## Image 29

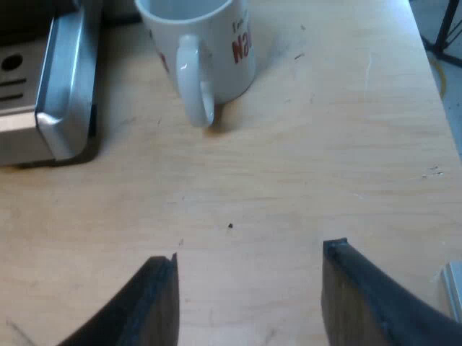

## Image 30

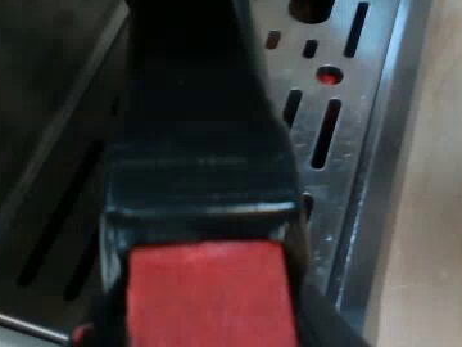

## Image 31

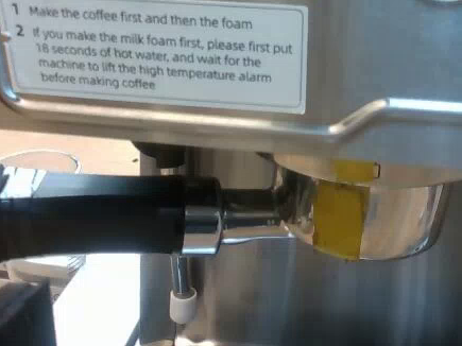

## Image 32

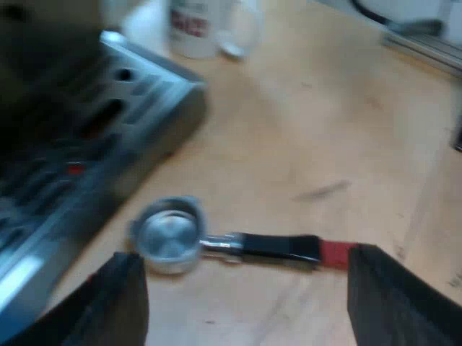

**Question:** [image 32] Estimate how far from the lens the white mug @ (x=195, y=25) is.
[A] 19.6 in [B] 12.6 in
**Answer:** A

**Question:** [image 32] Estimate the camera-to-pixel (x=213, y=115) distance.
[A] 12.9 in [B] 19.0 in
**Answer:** B

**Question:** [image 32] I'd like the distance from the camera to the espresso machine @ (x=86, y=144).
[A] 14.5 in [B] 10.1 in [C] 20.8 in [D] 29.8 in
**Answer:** A

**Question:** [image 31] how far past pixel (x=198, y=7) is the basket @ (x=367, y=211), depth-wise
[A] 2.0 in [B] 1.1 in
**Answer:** A

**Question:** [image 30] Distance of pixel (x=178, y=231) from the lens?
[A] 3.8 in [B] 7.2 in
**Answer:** A

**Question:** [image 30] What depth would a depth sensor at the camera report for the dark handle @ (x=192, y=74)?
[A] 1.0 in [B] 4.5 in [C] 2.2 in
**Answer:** B

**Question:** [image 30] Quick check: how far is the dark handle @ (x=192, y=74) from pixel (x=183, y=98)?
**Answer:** 0.2 in

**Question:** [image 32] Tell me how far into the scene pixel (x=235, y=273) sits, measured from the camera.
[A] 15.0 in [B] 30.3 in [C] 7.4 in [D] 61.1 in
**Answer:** A

